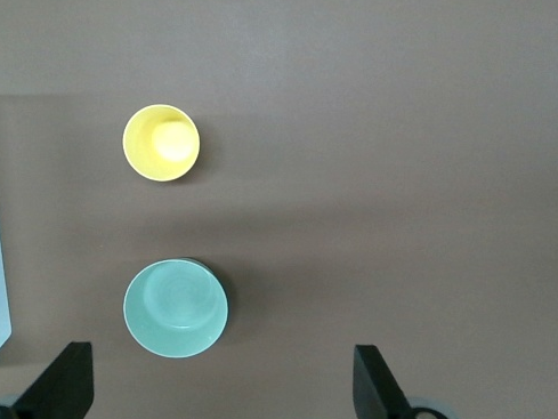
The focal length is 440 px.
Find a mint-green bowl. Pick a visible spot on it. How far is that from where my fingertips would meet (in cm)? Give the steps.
Where the fingertips would meet: pixel (225, 351), depth ≈ 16.4 cm
Mint-green bowl: pixel (175, 304), depth ≈ 55.5 cm
Forward = object depth − fingertip depth = 55.5 − 16.4 = 39.1 cm
Right of the fingertips ≈ -8.8 cm
Down from the fingertips ≈ 8.8 cm
Straight-line distance = √(forward² + right² + down²) = √(39.1² + (-8.8)² + 8.8²) = 41.0 cm
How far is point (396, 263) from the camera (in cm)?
55.0
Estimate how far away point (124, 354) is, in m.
0.567
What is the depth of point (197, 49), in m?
0.505
